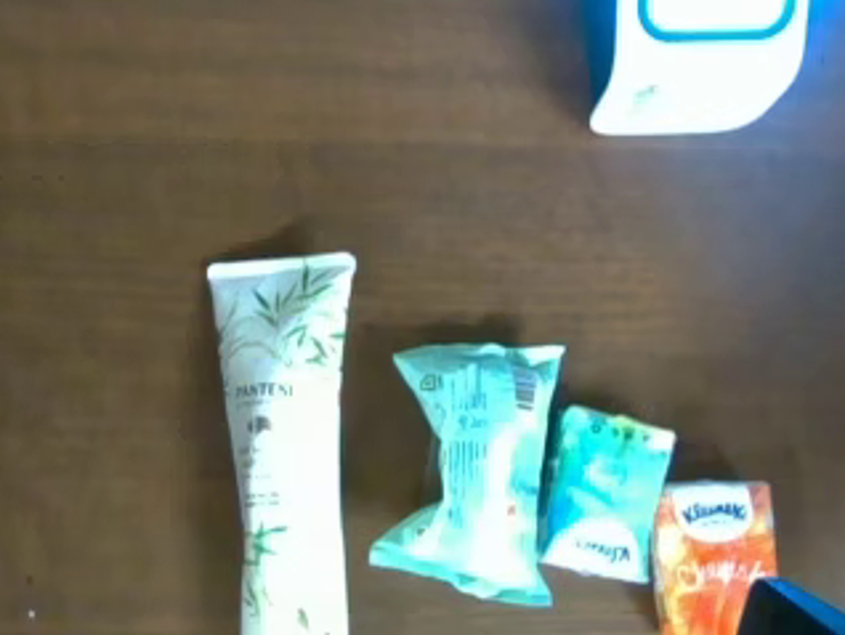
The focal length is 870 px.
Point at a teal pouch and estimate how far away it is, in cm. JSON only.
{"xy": [463, 543], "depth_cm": 38.4}
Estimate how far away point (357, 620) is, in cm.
42.5
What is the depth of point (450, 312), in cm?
44.5
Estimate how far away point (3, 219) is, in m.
0.446
